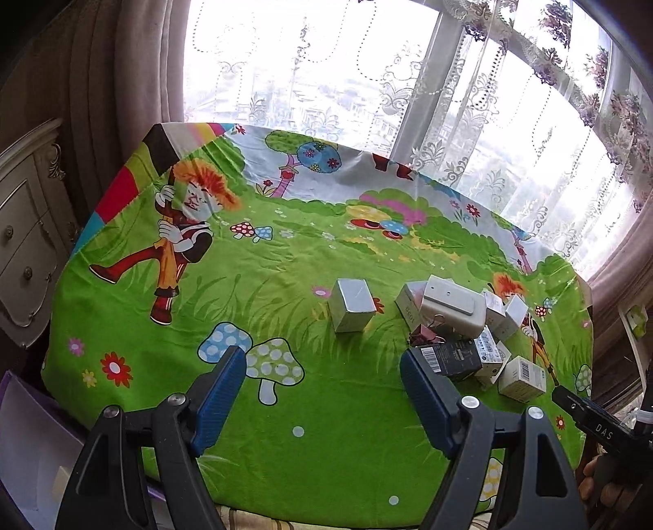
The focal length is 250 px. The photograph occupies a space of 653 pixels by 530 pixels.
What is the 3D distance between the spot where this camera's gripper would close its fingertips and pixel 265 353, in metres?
0.116

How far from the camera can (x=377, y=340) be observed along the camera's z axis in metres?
0.268

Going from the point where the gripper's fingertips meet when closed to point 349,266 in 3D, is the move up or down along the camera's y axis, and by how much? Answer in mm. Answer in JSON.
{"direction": "up", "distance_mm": 56}

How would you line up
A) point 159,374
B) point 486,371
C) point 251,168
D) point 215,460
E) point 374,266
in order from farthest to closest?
1. point 251,168
2. point 374,266
3. point 486,371
4. point 159,374
5. point 215,460

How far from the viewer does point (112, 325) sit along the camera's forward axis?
0.179 meters

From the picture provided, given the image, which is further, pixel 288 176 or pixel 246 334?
pixel 288 176

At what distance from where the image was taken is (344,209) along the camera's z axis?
0.442m

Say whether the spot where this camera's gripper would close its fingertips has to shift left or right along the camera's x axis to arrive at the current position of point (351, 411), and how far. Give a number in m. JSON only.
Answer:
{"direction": "right", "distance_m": 0.028}

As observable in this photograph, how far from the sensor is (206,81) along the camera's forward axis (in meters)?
0.436

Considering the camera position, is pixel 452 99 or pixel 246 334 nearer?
pixel 246 334

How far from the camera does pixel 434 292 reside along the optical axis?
0.265m

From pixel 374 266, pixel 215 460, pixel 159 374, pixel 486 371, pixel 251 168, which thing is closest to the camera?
pixel 215 460

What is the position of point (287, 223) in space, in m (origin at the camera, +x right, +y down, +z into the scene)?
(-0.051, -0.089, 0.375)

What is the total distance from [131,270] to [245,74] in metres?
0.524

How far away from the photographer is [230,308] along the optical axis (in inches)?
9.96

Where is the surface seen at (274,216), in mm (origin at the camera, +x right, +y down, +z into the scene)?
(-74, -103, 383)

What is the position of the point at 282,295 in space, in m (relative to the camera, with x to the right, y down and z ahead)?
(-0.044, 0.015, 0.281)

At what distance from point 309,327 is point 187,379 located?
13.4 cm

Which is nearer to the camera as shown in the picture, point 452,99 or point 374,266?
point 374,266

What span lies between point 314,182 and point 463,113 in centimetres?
41.3

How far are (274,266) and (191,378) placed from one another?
0.168m

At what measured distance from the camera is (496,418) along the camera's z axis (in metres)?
0.061

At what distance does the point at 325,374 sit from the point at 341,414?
4.3cm

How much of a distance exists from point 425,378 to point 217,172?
41.2cm

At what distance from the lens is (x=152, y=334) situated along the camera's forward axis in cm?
20.7

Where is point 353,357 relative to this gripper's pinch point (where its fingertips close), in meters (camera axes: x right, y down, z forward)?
(0.033, 0.043, 0.117)

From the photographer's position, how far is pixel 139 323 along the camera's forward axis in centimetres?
20.5
